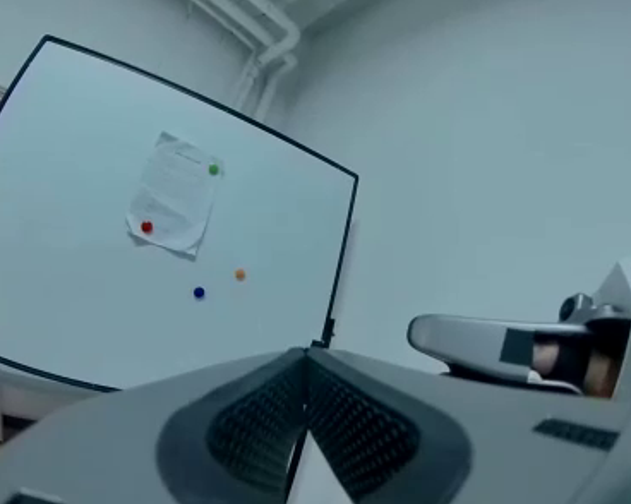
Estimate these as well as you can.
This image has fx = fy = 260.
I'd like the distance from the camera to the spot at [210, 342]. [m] roughly 0.708 meters
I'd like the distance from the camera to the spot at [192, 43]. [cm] roughly 129.2 centimeters
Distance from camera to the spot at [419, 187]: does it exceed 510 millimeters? yes
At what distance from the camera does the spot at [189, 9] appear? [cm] roughly 122.5 centimeters
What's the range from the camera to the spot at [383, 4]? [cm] roughly 146.0 centimeters
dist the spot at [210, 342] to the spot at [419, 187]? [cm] roughly 95.8 centimeters
